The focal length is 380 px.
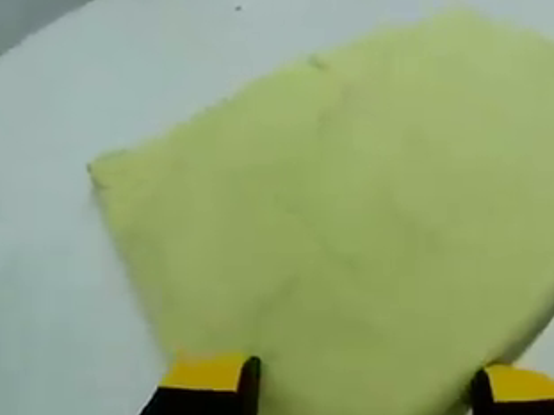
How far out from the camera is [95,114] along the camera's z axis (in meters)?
0.30

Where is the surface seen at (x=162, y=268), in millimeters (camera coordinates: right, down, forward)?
(-54, 28, 171)

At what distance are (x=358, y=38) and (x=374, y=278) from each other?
0.770 ft

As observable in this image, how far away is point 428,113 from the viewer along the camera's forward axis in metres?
0.20

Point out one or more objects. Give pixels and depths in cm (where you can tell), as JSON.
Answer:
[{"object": "white table", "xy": [6, 291]}, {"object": "garment", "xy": [371, 191], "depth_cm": 17.1}]

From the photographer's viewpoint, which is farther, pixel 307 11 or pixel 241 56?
pixel 307 11

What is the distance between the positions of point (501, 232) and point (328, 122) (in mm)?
115

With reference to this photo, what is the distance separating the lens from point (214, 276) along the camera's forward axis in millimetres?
161

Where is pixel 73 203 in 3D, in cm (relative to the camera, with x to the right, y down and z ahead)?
(-13.7, -0.1, 22.6)

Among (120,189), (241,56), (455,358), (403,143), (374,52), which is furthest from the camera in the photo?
(241,56)

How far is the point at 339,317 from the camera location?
13.4cm

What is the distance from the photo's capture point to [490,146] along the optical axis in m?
0.17

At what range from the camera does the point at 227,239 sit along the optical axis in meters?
0.17

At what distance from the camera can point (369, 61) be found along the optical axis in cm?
25.9

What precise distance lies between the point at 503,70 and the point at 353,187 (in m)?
0.16

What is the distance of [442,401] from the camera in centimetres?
10.4

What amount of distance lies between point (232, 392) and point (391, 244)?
8.9 centimetres

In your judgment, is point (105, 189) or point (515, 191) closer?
point (515, 191)
